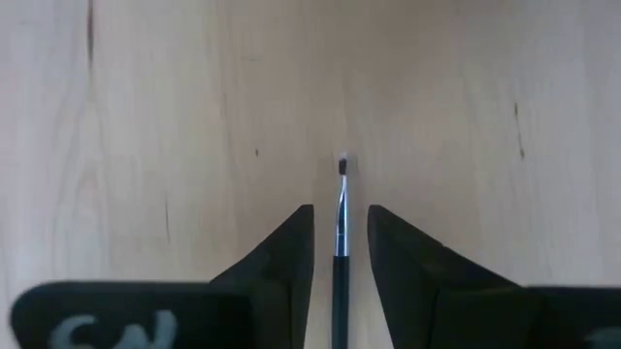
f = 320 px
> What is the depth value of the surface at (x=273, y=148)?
12.1 centimetres, roughly.
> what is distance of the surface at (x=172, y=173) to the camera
The depth is 12.1 centimetres.
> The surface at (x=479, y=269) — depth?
Looks like 6.5 centimetres.
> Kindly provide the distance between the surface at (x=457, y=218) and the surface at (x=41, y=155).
Approximately 16.3 centimetres.
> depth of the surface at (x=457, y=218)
The depth is 12.1 centimetres.
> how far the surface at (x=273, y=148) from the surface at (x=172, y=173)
It's about 4.0 centimetres.
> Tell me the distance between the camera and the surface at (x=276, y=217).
About 12.0 centimetres from the camera.
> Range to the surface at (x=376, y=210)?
About 10.1 centimetres.
